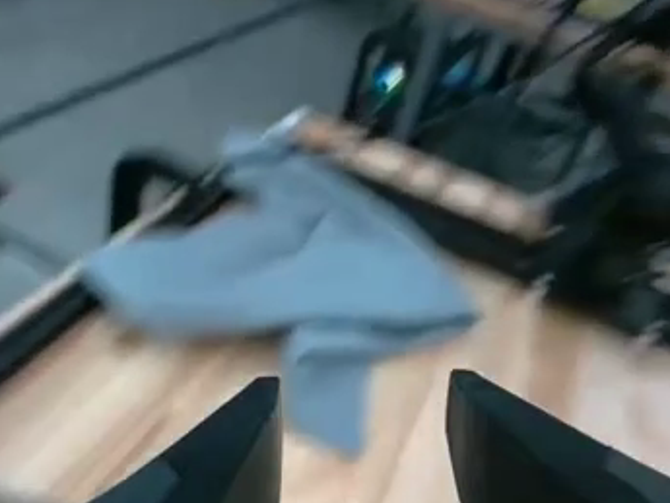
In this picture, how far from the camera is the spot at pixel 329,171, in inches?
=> About 28.1 inches
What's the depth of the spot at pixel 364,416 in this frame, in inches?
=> About 17.3 inches
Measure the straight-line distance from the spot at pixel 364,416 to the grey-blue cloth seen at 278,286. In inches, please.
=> About 4.5 inches
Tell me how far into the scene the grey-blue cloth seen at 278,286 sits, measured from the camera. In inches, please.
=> About 18.6 inches
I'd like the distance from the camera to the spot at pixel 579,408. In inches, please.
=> About 20.1 inches
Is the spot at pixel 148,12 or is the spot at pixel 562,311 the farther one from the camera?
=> The spot at pixel 148,12
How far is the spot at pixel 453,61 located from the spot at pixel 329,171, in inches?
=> About 86.5 inches
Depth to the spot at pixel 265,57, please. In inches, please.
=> About 140.4 inches
